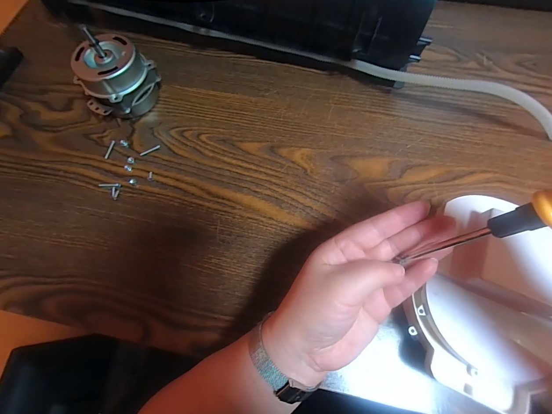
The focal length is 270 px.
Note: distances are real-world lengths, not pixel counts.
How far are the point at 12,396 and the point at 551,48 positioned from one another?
3.678ft

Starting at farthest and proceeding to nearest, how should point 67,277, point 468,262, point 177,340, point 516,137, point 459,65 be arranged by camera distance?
point 459,65 > point 516,137 > point 67,277 > point 177,340 > point 468,262

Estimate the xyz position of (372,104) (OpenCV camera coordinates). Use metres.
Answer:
(0.131, -0.138, 0.360)

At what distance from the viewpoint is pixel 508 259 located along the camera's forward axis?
0.21 metres

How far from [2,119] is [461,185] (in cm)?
60.6

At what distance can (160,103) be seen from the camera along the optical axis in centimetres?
37.4

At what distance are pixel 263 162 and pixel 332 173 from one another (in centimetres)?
8.5

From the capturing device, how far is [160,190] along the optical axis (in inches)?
12.78

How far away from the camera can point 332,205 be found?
0.31m

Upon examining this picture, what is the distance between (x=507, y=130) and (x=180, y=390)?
47.3 centimetres

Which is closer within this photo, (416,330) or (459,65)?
(416,330)

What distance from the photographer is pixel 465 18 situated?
0.41m

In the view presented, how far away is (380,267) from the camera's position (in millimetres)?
178

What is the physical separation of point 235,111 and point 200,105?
0.05 metres

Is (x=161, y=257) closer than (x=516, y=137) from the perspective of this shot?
Yes

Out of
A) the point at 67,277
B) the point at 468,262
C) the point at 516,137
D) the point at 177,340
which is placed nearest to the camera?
the point at 468,262

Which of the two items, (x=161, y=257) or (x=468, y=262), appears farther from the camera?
(x=161, y=257)

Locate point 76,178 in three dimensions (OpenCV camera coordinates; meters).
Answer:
(-0.250, -0.036, 0.334)

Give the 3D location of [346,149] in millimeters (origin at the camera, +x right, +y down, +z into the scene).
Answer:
(89, -73, 336)

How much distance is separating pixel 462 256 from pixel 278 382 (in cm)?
18.4

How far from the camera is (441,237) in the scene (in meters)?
0.18

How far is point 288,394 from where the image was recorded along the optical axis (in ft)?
0.61

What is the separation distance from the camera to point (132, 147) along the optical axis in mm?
346
